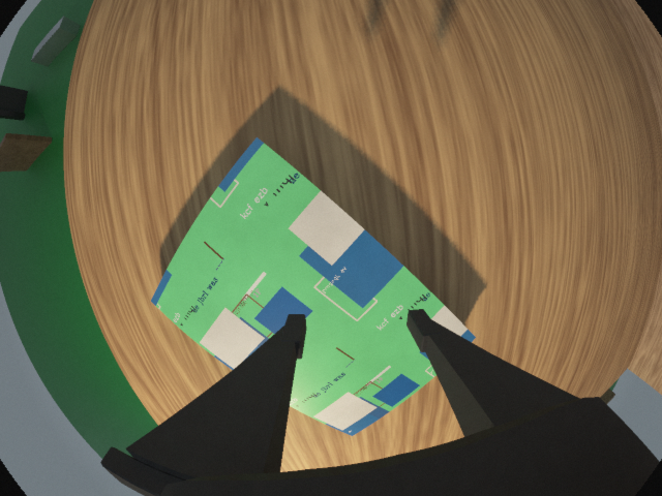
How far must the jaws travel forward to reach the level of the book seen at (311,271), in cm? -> 5.7
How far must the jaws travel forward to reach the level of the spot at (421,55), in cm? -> 8.0
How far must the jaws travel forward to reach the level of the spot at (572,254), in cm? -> 8.0
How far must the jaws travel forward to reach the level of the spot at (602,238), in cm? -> 8.2
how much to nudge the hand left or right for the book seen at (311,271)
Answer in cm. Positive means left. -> 2.2
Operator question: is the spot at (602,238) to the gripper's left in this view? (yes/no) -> no
